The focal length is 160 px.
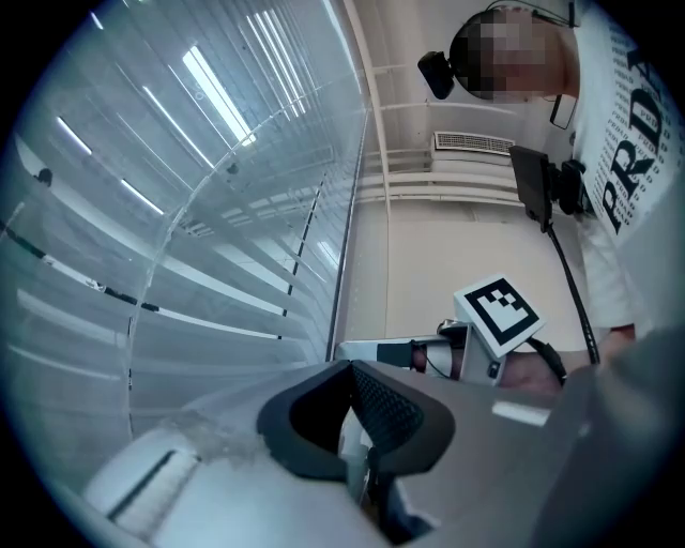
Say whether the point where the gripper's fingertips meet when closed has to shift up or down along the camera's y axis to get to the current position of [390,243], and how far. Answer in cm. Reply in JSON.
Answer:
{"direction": "up", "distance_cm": 39.2}

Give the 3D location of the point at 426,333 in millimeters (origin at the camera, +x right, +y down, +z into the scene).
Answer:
(743, 543, 1338)

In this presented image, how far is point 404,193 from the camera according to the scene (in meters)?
1.513

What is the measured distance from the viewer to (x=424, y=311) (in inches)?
55.37

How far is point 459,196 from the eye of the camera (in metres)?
1.485

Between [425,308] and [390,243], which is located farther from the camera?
[390,243]

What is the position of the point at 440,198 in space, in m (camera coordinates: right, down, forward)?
(1.056, -0.840, 1.545)

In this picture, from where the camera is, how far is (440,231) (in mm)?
1699

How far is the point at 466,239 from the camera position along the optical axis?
5.283ft

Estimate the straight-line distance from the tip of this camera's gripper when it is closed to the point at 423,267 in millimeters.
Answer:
1666

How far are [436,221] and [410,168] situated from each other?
2.340 feet

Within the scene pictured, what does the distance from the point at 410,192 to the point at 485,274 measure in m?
1.194

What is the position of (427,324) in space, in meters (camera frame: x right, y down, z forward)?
(0.761, 0.470, 1.363)

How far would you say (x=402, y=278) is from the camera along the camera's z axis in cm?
155.1

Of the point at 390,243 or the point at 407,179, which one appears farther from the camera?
the point at 390,243

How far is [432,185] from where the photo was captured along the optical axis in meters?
1.458

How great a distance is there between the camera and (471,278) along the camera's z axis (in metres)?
1.431

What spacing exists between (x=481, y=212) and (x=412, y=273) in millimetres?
1430

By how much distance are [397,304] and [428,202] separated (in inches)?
56.90

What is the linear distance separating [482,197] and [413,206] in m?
0.843

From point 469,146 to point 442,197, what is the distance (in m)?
0.611

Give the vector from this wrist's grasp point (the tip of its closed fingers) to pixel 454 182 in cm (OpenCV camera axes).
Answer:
(117.7, -105.0, 130.9)

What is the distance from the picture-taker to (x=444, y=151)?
120.6 centimetres
